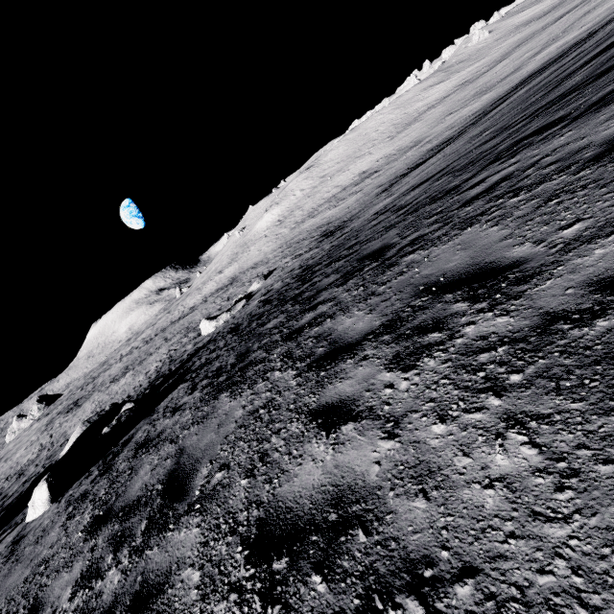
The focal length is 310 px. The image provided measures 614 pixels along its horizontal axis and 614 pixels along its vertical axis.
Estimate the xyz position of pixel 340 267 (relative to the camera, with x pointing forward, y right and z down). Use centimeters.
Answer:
(888, 96, -115)

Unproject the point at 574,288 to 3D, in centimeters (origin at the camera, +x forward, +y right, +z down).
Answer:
(210, 183, -13)

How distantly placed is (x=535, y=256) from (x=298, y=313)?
516cm

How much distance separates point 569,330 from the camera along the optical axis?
6.06ft

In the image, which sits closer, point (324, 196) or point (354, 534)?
point (354, 534)

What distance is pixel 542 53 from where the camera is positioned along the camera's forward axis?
1305 inches

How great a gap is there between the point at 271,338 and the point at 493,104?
103 feet

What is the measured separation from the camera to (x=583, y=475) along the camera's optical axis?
1.24 m

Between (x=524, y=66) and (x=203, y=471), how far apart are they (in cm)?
4859

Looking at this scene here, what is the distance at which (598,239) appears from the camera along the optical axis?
92.4 inches

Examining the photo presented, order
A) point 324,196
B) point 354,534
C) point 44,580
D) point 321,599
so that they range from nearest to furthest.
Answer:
point 321,599 < point 354,534 < point 44,580 < point 324,196

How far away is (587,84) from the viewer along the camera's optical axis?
702 cm

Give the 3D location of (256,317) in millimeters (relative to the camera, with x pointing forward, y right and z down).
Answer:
(12500, -2051, 410)

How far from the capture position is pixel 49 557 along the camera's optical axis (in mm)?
4590

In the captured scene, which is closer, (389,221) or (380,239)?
(380,239)

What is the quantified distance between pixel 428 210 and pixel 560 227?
4.70 m

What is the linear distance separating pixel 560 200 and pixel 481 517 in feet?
11.2

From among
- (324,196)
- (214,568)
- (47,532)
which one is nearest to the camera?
(214,568)

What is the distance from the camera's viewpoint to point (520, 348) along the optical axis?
198cm

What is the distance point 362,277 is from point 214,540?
4.77 meters

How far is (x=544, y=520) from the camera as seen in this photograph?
1204 millimetres

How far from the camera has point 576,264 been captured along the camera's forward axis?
89.8 inches

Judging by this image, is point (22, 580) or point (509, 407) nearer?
point (509, 407)
